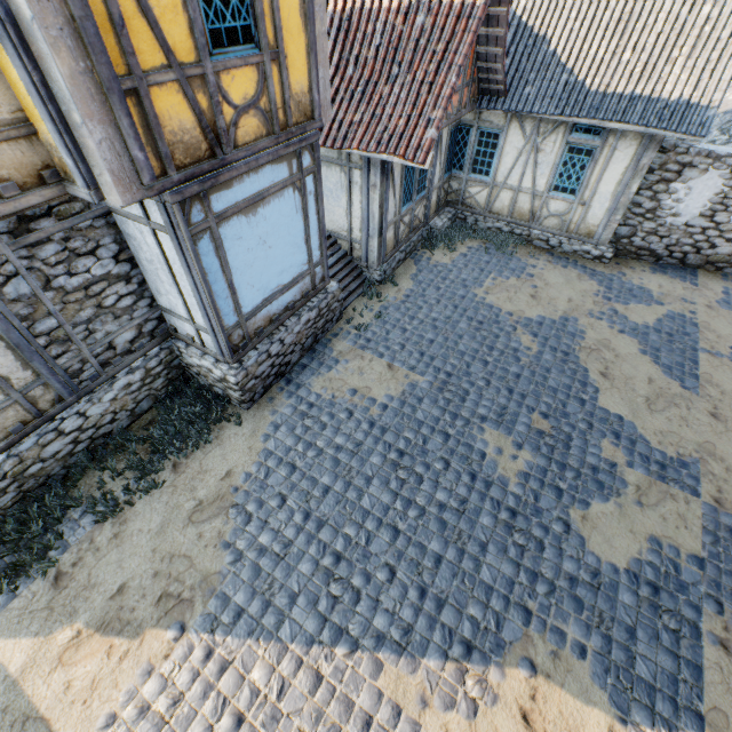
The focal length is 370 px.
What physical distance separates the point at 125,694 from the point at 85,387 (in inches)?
169

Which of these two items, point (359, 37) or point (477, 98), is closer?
point (359, 37)

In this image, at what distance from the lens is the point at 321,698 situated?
4320mm

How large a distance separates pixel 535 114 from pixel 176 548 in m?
12.2

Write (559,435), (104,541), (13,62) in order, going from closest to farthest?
1. (13,62)
2. (104,541)
3. (559,435)

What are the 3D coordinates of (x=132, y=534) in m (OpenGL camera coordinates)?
(-3.54, -2.55, -5.54)

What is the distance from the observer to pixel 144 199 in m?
4.38

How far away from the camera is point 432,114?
689 centimetres

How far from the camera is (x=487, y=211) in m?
11.8

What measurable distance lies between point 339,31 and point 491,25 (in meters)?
3.25

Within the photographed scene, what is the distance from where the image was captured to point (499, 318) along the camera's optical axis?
9.07m

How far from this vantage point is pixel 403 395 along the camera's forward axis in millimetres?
7406

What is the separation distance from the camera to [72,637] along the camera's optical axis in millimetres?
4680

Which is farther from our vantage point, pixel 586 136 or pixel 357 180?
pixel 586 136

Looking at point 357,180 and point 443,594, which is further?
point 357,180

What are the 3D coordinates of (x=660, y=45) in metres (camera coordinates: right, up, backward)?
(6.62, 7.21, -8.23)

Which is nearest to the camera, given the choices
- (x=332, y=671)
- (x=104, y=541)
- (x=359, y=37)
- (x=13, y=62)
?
(x=13, y=62)

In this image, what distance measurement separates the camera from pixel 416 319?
29.5 feet

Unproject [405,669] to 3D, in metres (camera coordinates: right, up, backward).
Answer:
(0.49, -3.74, -4.50)

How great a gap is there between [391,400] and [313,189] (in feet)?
13.8

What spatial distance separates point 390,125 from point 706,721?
9.97 metres

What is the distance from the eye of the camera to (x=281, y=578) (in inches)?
203

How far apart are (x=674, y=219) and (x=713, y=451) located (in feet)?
22.4
